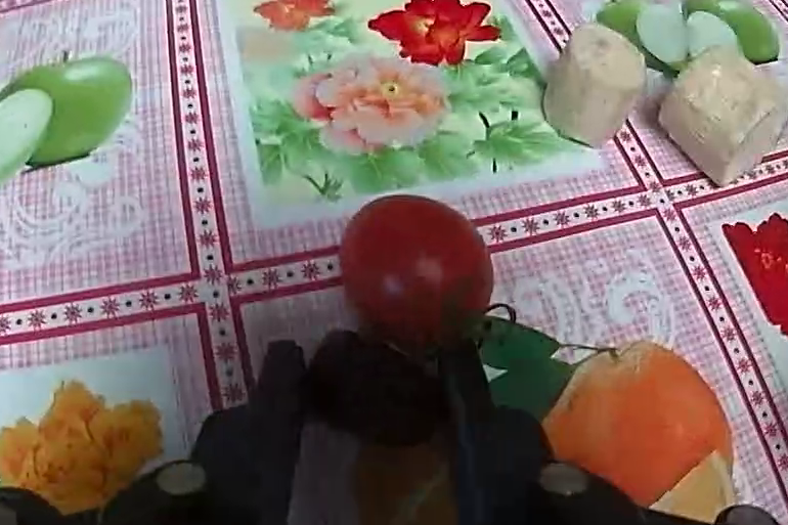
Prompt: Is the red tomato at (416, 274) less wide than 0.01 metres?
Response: No.

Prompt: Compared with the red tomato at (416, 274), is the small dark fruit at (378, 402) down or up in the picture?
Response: Down.

